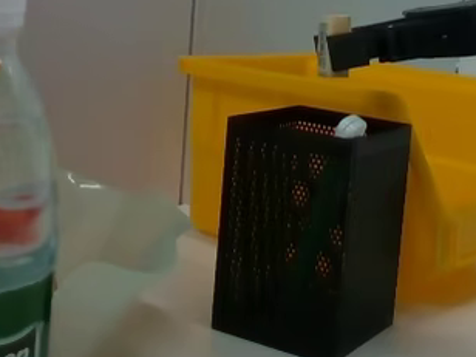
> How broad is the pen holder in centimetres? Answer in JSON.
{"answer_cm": 9.6}
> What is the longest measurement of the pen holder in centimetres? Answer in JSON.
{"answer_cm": 13.5}
